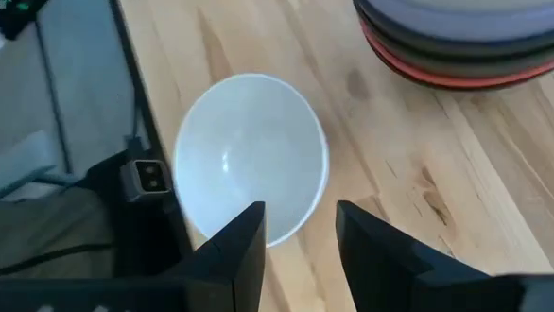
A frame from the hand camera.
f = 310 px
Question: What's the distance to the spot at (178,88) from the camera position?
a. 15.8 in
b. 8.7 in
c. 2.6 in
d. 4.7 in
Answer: a

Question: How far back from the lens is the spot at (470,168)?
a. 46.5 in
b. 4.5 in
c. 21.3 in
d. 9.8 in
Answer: d

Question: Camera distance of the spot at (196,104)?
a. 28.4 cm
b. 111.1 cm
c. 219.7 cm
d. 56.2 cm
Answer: a

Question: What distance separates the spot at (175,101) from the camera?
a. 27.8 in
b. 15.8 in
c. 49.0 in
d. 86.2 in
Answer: b

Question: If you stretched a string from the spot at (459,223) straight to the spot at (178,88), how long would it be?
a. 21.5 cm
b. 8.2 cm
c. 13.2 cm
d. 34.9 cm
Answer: d

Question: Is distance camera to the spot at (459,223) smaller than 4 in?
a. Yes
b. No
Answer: b

